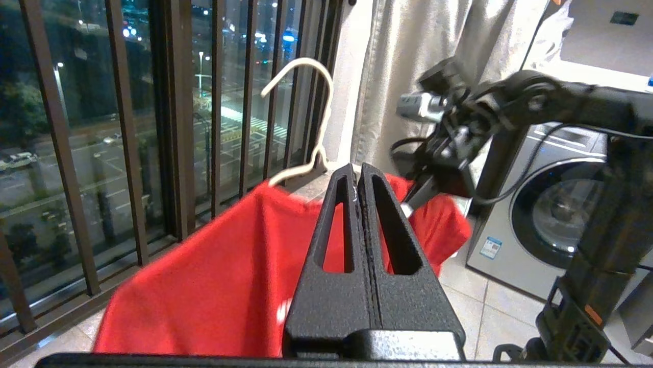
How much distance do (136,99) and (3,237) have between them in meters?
0.368

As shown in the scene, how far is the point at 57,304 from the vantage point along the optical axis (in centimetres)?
73.9

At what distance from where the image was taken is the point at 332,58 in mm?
1400

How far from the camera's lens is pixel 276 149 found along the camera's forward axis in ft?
4.236

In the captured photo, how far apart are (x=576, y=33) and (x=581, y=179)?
2.341 feet

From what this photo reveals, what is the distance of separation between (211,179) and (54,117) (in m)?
0.452

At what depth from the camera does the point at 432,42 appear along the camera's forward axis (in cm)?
88.9

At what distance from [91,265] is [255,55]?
2.359ft

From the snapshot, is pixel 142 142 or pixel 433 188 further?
pixel 142 142

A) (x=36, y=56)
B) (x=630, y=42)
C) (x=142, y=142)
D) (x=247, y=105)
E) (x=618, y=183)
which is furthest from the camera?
(x=630, y=42)

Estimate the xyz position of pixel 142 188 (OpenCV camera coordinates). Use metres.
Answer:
(-0.480, 0.004, 0.849)

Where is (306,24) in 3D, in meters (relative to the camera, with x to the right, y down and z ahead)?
(-0.081, -0.591, 1.209)

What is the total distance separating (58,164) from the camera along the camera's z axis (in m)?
0.654

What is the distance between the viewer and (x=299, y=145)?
1424mm

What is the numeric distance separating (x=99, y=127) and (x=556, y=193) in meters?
1.488

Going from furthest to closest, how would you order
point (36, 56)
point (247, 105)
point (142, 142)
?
1. point (247, 105)
2. point (142, 142)
3. point (36, 56)

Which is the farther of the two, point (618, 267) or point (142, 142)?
point (142, 142)

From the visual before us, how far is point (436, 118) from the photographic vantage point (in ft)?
1.413

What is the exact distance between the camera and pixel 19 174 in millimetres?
611

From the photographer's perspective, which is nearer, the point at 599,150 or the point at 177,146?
the point at 177,146

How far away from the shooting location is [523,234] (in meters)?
1.336

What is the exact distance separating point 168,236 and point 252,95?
507 mm

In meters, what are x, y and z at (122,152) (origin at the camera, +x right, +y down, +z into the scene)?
(-0.484, -0.081, 0.772)
